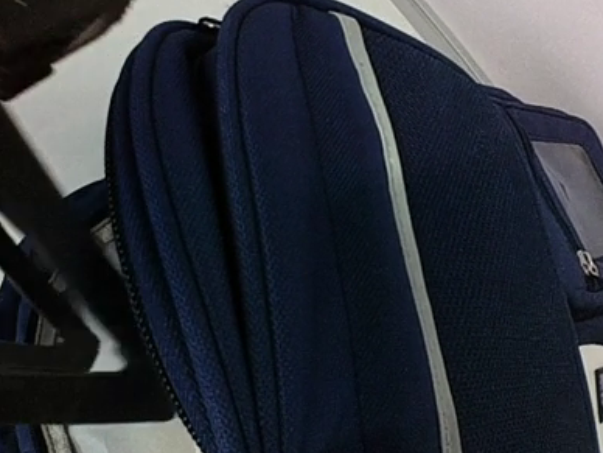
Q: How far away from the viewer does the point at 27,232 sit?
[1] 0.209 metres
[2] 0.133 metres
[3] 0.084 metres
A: 3
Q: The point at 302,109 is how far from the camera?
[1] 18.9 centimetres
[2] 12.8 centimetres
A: 2
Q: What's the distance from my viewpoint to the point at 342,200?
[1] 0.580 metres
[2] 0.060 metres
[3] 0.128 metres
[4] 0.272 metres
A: 3
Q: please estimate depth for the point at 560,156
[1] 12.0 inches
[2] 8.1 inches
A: 1
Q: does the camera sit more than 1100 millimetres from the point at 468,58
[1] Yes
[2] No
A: 2
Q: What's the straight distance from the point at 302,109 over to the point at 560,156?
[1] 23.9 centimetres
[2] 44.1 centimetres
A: 1
